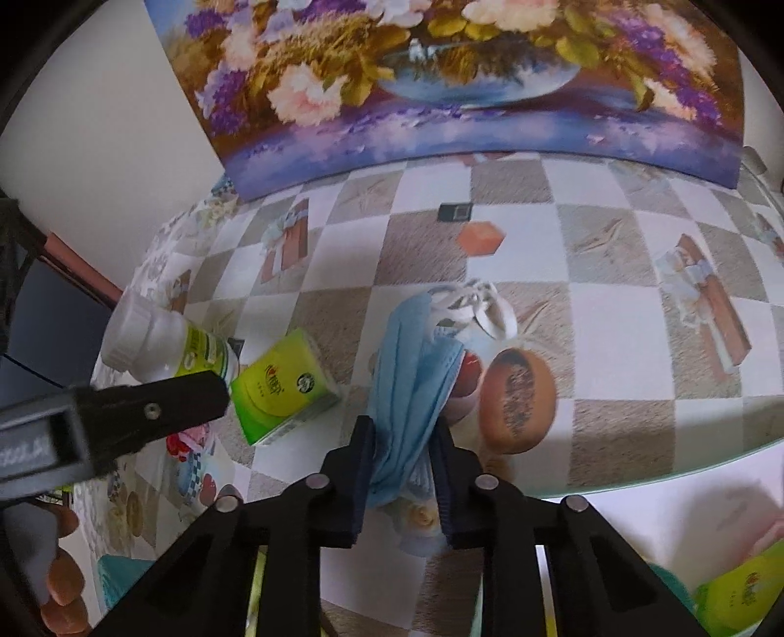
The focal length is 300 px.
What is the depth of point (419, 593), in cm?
11.4
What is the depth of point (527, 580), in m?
0.043
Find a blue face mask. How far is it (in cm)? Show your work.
Location: (417, 366)
Endpoints: (370, 393), (440, 409)
Apparent size = sqrt((440 - 370)^2 + (409 - 393)^2) = 72 px
Actual size ≈ 3.0 cm
Distance = focal length * actual size / apparent size = 300 * 3.0 / 72 = 12.5 cm
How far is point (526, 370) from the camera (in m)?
0.142
